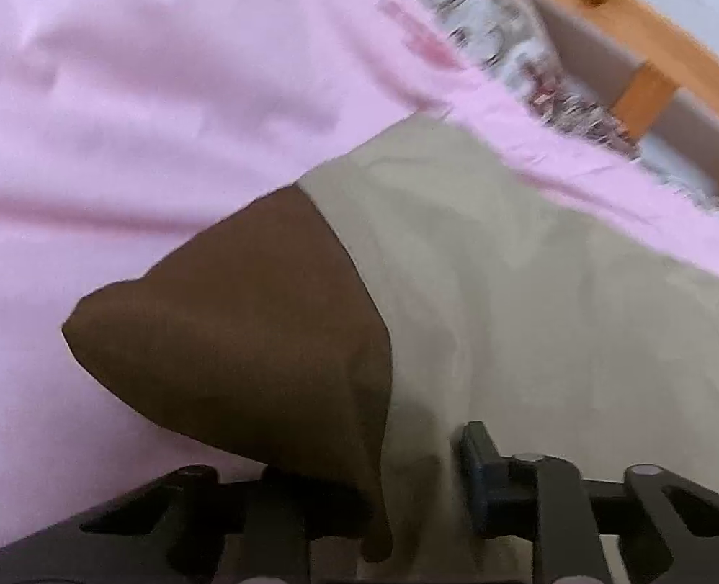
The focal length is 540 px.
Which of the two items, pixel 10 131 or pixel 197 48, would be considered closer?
pixel 10 131

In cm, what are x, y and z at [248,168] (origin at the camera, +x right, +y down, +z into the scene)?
(-5.4, -6.0, 25.2)

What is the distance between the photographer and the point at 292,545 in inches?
2.80

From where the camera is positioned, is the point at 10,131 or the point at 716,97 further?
the point at 716,97

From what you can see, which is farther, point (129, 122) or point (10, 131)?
point (129, 122)

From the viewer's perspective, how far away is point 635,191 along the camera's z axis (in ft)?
1.38

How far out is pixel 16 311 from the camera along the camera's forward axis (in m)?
0.15

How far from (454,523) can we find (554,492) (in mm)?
41

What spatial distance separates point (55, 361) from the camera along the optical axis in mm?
149

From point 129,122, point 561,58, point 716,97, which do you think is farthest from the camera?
point 561,58

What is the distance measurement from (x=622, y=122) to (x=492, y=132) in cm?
21.2

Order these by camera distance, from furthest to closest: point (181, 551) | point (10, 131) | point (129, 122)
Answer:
1. point (129, 122)
2. point (10, 131)
3. point (181, 551)

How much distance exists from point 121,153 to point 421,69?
249mm

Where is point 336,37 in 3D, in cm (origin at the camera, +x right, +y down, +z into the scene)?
(-1.7, -15.8, 30.9)

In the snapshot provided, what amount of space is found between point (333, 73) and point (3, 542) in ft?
0.95

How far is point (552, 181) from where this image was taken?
361 millimetres

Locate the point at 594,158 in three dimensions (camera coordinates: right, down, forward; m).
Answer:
(0.208, -0.121, 0.437)

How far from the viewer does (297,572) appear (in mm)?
64

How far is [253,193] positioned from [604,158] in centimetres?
34.5

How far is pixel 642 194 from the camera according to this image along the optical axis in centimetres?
41.7

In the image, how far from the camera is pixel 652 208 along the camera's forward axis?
1.338 ft

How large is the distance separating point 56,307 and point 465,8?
426 mm

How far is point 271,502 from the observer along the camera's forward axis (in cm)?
8.6
